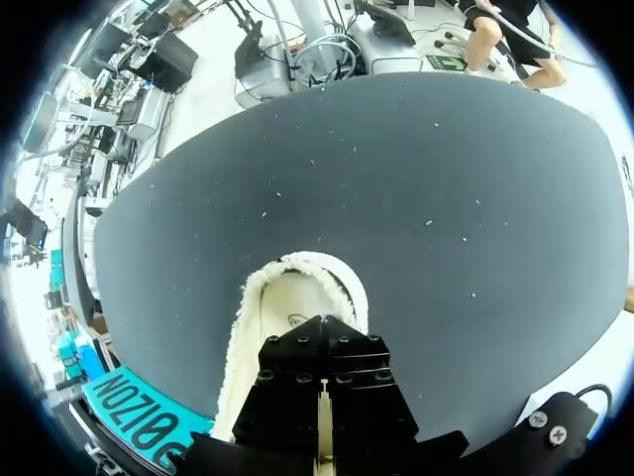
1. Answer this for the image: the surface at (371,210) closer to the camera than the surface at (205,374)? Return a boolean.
true
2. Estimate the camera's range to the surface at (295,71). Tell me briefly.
61.1 cm, roughly.
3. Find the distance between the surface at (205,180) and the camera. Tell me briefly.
Depth: 17.0 cm.
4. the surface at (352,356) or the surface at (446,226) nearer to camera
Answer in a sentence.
The surface at (352,356) is in front.
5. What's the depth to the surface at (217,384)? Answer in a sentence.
That's 17.5 cm.
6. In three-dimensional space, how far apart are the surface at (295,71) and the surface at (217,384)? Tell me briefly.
roughly 94.2 cm
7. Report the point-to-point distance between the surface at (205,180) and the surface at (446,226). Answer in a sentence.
They're about 20.7 cm apart.
